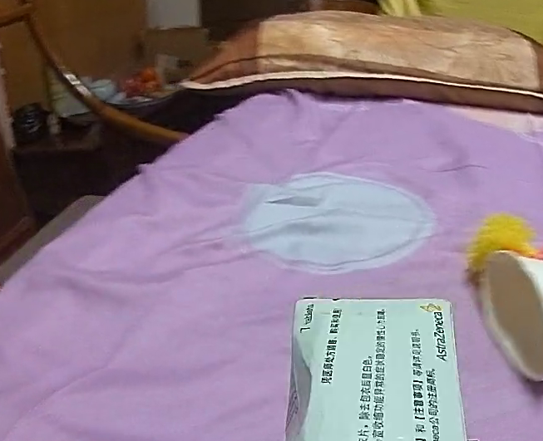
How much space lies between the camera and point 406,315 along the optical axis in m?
0.137

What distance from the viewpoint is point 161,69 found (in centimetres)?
223.6

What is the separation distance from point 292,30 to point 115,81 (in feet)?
5.795

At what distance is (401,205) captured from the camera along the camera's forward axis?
1.300 feet

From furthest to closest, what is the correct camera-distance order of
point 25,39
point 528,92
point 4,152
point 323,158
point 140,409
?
1. point 25,39
2. point 4,152
3. point 528,92
4. point 323,158
5. point 140,409

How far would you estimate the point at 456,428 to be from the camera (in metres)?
0.098

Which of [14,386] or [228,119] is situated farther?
[228,119]

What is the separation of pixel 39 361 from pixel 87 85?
1972 mm

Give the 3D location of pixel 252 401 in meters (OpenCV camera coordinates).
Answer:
(-0.010, 0.084, 0.230)

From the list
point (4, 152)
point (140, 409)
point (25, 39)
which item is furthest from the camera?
point (25, 39)

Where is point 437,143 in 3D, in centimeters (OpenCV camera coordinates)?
(17.2, -8.6, 52.2)

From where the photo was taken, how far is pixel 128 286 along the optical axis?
31.3cm

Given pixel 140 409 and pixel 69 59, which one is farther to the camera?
pixel 69 59

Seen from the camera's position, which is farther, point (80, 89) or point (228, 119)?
point (80, 89)

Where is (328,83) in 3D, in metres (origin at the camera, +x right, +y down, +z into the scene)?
(0.069, -0.184, 0.665)

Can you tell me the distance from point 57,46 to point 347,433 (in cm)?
212.9

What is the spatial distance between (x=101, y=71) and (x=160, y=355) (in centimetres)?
215.6

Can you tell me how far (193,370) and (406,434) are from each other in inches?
6.62

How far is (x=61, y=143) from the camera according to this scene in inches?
65.72

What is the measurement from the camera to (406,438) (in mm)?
97

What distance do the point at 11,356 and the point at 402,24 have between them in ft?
2.164

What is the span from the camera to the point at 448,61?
653 mm

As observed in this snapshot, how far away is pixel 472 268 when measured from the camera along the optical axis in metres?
0.302
